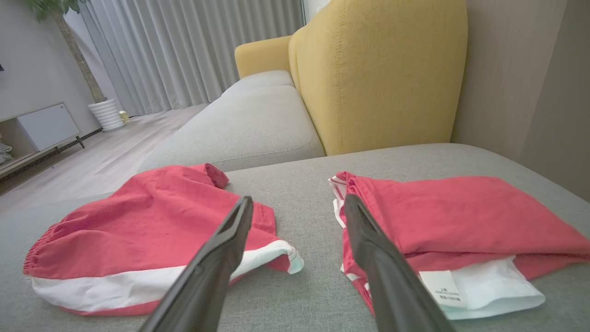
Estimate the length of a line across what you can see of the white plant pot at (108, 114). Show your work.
Real size ≈ 27.5 cm
Edges: (97, 119), (118, 110)
Apparent size = √((118 - 97)² + (119 - 110)²) = 23 px
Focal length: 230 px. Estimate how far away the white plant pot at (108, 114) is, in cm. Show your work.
Distance = focal length · real size / apparent size = 230 · 27.5 / 23 = 275.0 cm
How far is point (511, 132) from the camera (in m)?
0.422
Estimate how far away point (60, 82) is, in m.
2.472
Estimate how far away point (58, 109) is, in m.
2.098
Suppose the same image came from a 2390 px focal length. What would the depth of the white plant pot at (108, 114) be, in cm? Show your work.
Distance = focal length · real size / apparent size = 2390 · 27.5 / 23 = 2857.6 cm
